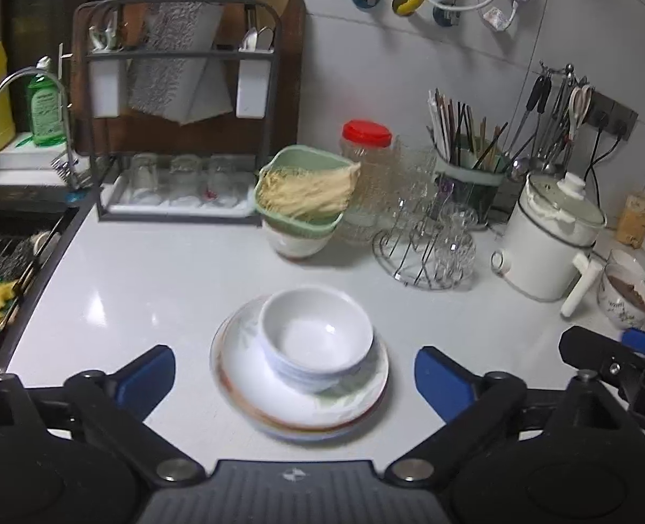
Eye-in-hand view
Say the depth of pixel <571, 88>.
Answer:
24 in, roughly.
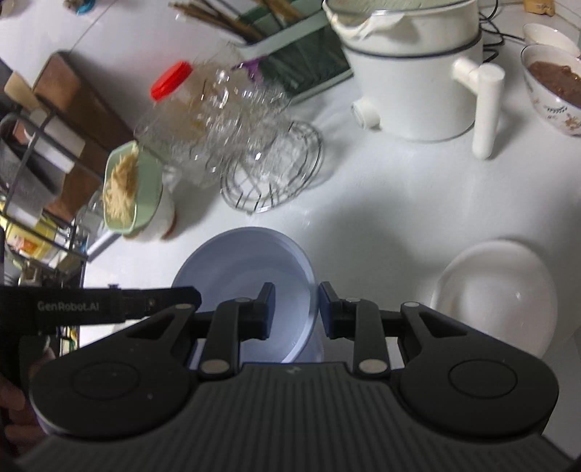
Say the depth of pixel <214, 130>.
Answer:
11 in, roughly.
